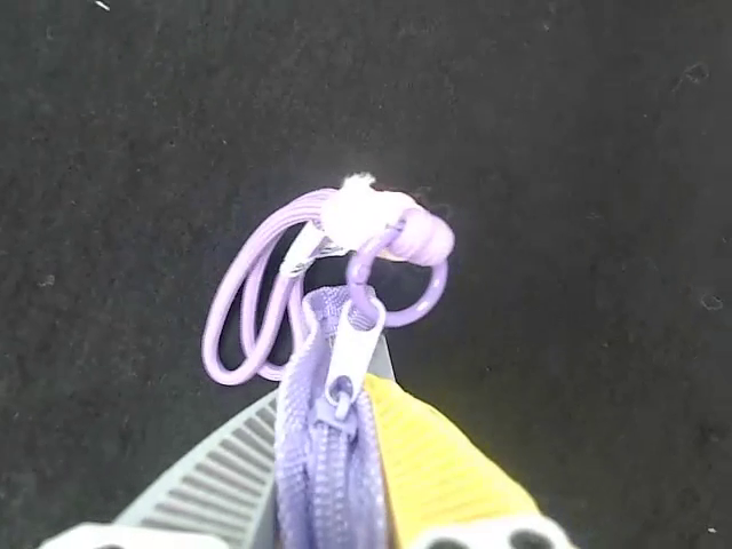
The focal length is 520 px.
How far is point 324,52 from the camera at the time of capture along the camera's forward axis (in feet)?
0.592

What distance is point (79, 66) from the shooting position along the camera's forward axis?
6.62 inches

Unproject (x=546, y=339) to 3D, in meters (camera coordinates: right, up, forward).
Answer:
(0.081, -0.029, 0.221)

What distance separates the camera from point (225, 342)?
0.196 meters

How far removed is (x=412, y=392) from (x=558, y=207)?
0.313ft

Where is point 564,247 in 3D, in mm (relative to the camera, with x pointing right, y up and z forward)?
(86, 9, 213)

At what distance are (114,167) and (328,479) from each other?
0.435 ft

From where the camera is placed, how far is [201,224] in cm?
18.6

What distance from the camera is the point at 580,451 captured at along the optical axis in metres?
0.236

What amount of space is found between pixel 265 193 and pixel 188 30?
0.191 ft

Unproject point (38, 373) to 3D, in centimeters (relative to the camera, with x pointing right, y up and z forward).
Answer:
(-11.3, -3.7, 18.7)

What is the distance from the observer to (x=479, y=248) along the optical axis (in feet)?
0.678

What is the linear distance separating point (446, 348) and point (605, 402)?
8.1 centimetres

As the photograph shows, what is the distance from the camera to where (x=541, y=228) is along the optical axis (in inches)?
8.24

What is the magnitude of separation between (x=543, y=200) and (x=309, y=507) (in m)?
0.157

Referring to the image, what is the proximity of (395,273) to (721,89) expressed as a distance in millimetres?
152

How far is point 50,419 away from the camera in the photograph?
0.191 metres

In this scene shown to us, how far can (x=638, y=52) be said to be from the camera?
200mm
